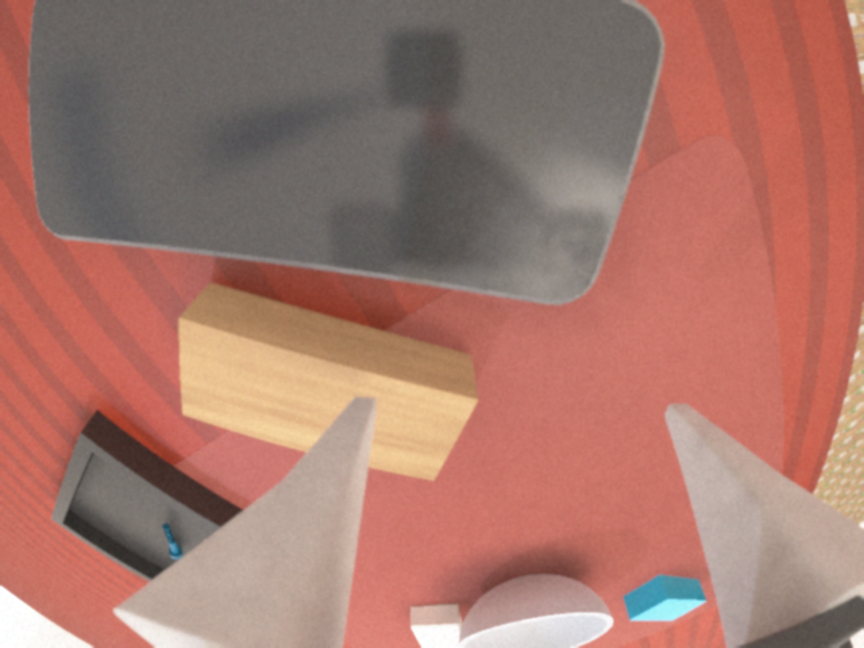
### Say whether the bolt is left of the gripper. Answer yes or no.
Yes.

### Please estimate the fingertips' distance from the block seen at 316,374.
Approx. 0.050 metres.

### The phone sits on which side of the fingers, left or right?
Left.

